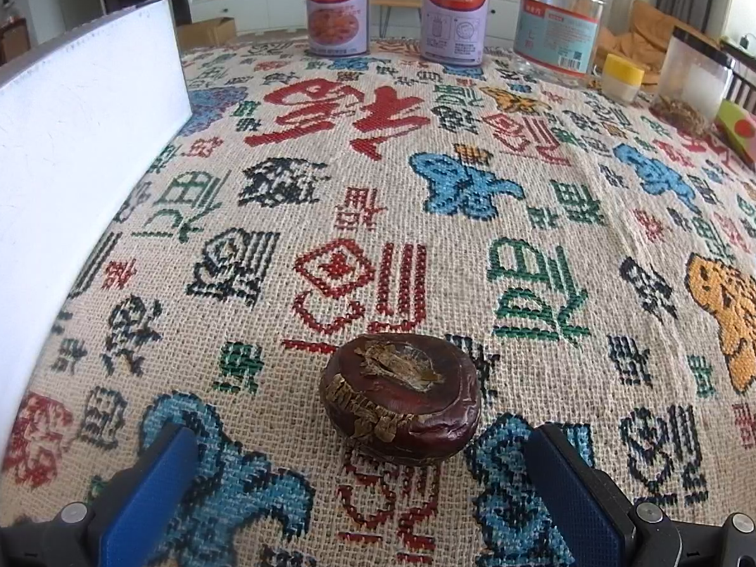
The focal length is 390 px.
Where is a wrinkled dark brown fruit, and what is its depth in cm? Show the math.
Location: (399, 398)
Opposite edges: (319, 388), (480, 408)
Size in pixels = √((480 − 319)² + (408 − 388)²) = 162 px
True size ≈ 4.2 cm
Distance from the camera = focal length × true size / size in pixels = 390 × 4.2 / 162 = 10.1 cm
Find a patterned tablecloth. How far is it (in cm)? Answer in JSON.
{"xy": [555, 229], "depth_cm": 17.0}
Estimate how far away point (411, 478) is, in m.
0.106
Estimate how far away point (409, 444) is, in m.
0.089
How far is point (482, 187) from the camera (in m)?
0.187
